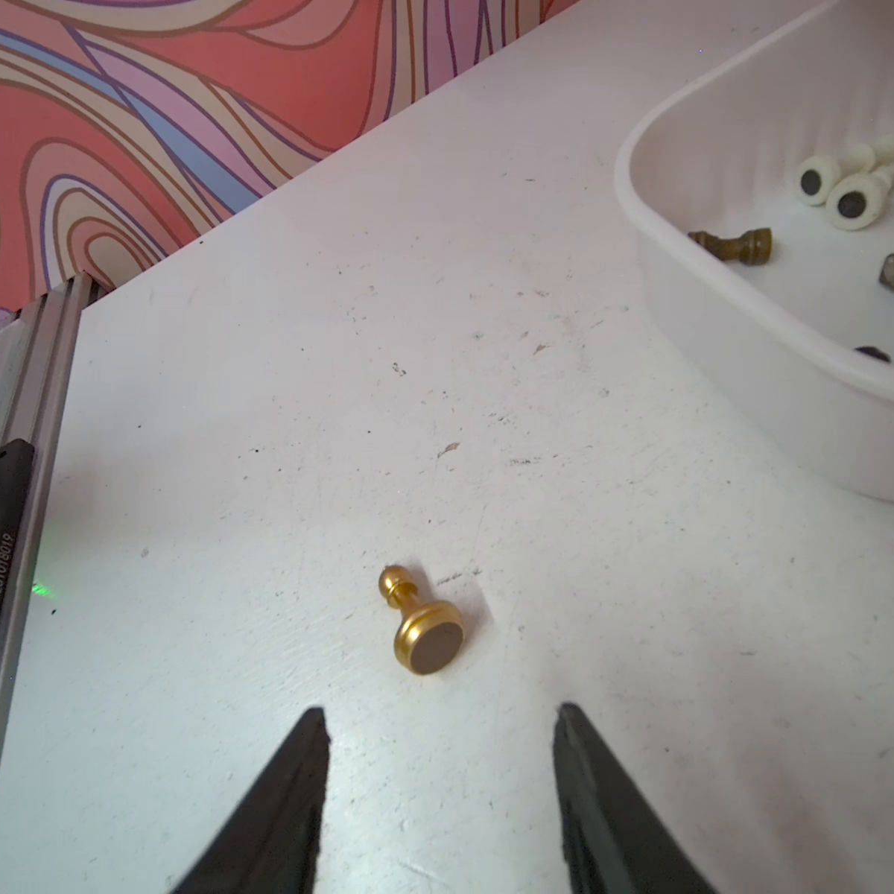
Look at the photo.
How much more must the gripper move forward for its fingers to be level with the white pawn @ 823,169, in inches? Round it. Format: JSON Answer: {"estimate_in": 8}
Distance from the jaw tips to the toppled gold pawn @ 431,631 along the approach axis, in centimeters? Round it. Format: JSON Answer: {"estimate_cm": 6}
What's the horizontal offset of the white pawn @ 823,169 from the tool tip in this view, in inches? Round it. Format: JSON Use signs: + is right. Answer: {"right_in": 7}
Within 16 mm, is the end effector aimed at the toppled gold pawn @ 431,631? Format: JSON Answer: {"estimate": false}
